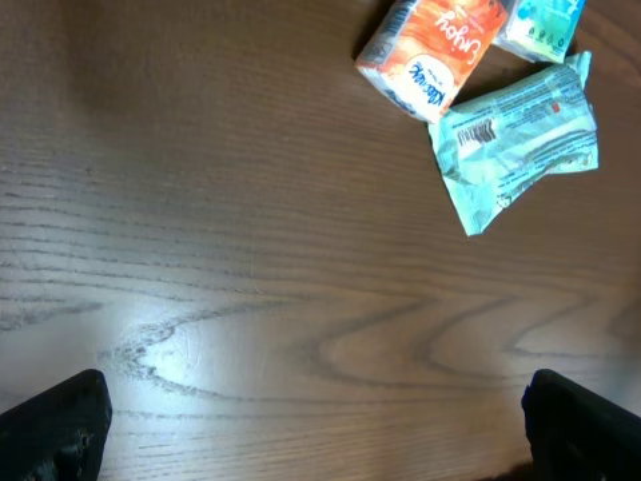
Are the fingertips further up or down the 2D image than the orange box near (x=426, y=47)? Down.
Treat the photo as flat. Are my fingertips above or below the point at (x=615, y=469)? Above.
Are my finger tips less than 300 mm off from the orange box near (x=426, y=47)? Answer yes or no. Yes.
